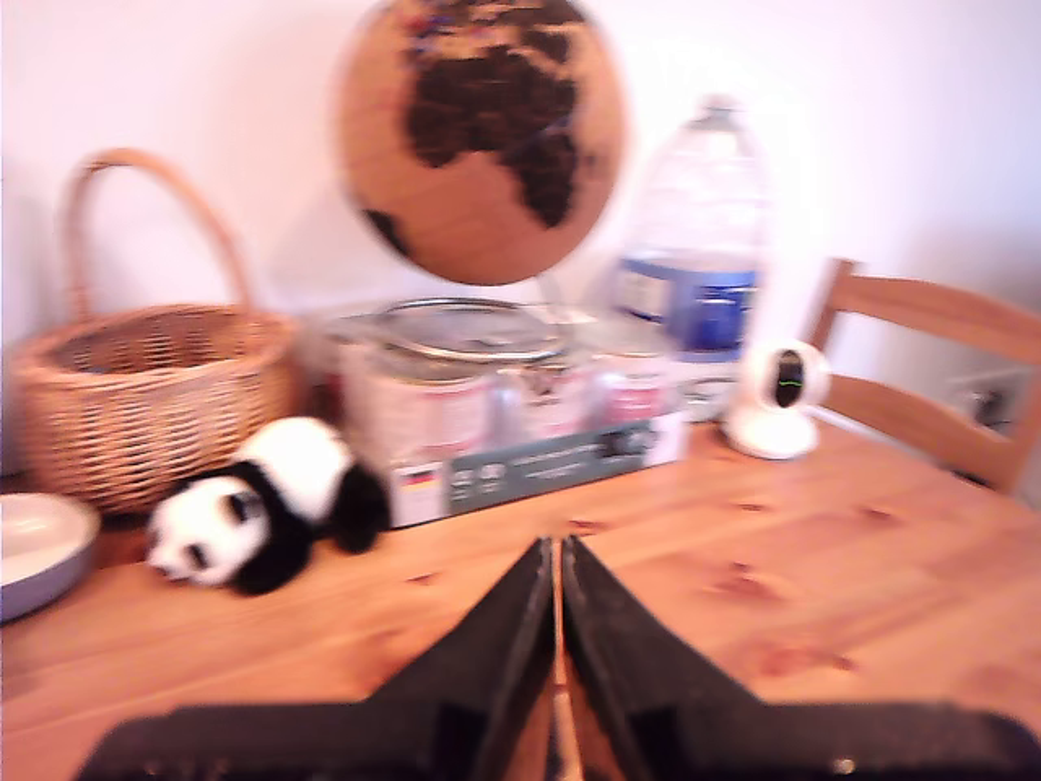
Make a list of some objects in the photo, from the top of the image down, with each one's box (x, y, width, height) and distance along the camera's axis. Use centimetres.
brown globe: [338, 0, 287, 285]; 53.0 cm
large plastic water bottle: [613, 96, 155, 324]; 77.4 cm
wicker basket: [13, 150, 288, 364]; 51.2 cm
wooden chair: [810, 259, 231, 236]; 82.7 cm
glass lid: [372, 298, 196, 65]; 68.3 cm
cardboard box: [311, 306, 379, 223]; 57.5 cm
white security camera: [722, 342, 109, 118]; 75.4 cm
panda plush toy: [146, 417, 243, 179]; 49.7 cm
white bowl: [0, 493, 101, 129]; 48.7 cm

